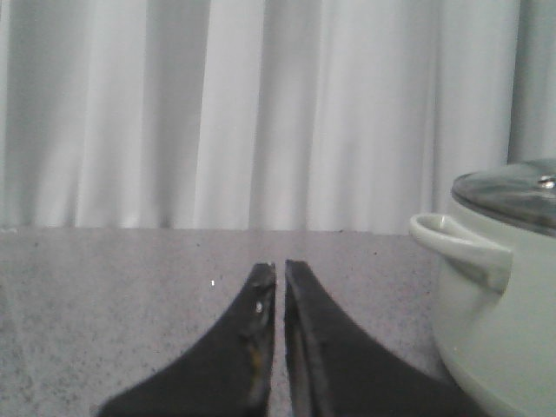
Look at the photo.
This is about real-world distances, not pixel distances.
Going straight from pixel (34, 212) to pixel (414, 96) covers 24.9 in.
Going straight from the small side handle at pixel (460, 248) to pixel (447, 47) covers 19.9 in.
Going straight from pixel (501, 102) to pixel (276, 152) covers 13.7 in.
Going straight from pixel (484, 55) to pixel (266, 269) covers 25.7 in.
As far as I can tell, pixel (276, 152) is 27.2 in from the camera.
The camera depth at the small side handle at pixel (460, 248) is 9.8 in.
